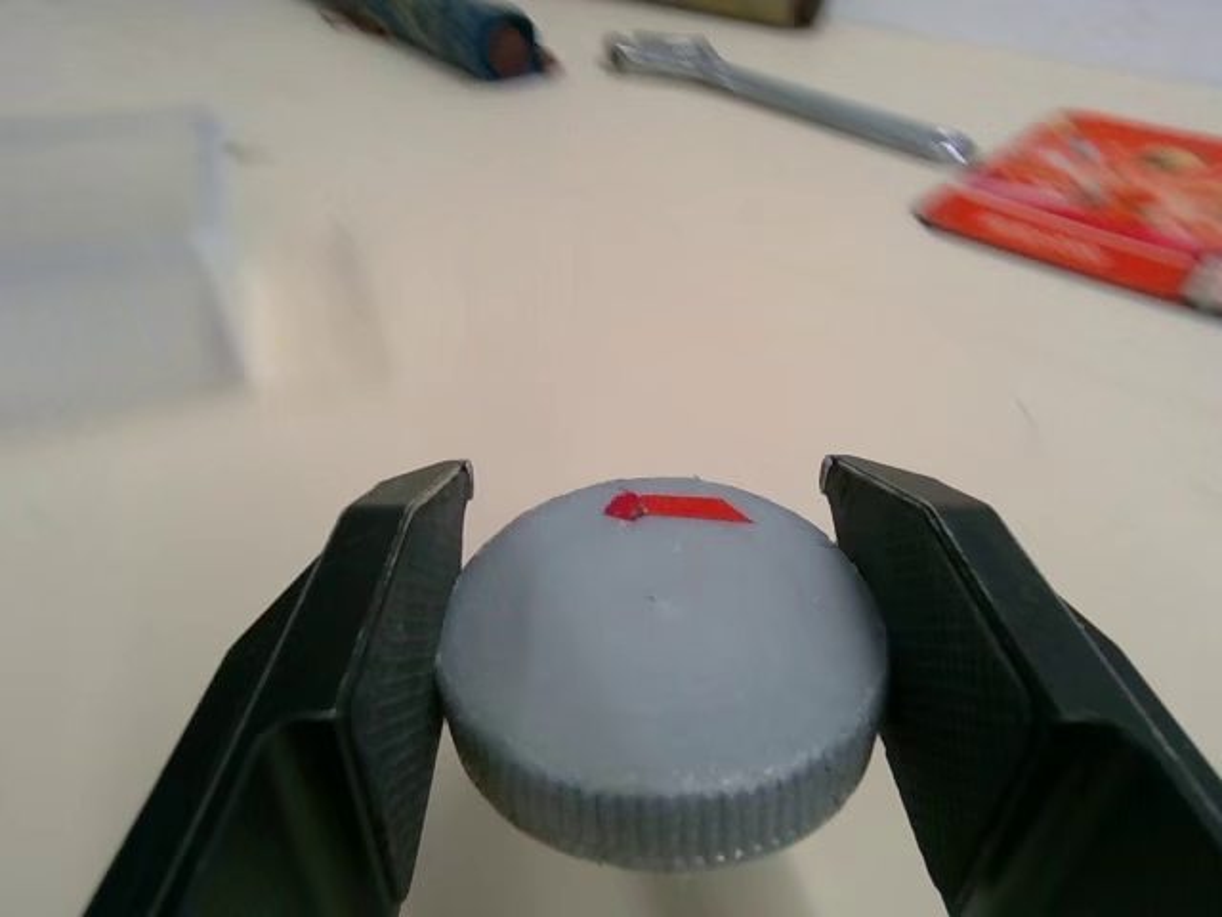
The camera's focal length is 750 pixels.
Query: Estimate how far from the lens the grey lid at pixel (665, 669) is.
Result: 2.8 inches.
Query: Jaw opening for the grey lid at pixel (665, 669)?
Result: 1.8 inches.
